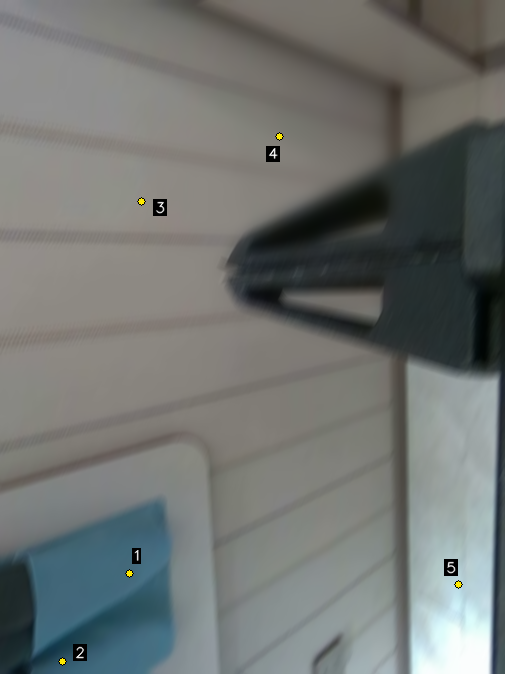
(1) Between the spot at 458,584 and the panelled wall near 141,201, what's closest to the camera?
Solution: panelled wall near 141,201
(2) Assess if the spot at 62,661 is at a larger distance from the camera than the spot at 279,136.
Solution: no
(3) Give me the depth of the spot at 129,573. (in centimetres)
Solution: 61.9
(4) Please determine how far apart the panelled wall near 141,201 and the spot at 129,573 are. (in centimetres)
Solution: 51.1
